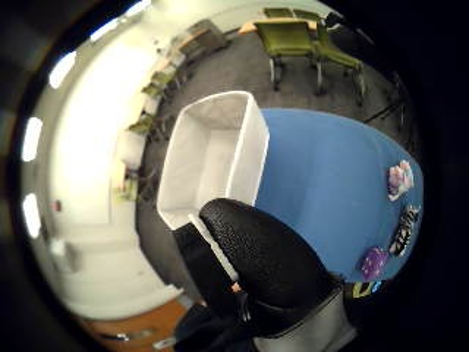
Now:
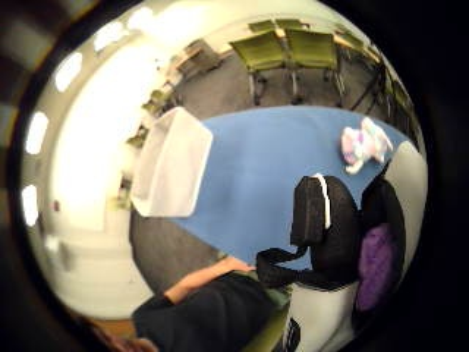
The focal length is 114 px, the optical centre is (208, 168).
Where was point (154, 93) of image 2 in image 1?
[155, 75]
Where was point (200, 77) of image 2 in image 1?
[206, 57]
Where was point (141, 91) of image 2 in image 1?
[140, 76]
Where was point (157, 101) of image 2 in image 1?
[158, 84]
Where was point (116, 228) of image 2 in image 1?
[122, 219]
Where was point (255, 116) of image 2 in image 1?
[318, 126]
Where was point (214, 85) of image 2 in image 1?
[224, 67]
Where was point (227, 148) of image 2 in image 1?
[288, 161]
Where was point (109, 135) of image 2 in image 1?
[108, 123]
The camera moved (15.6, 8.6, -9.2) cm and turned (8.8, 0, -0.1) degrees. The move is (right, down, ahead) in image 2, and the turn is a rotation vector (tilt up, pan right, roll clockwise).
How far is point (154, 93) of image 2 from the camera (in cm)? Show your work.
Same point in image 1: (155, 75)
Lens distortion: too large to triangulate
Depth by eye: about 205.0 cm
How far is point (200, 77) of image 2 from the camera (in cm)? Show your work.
Same point in image 1: (206, 57)
Lens distortion: too large to triangulate
Depth by eye: about 244.3 cm
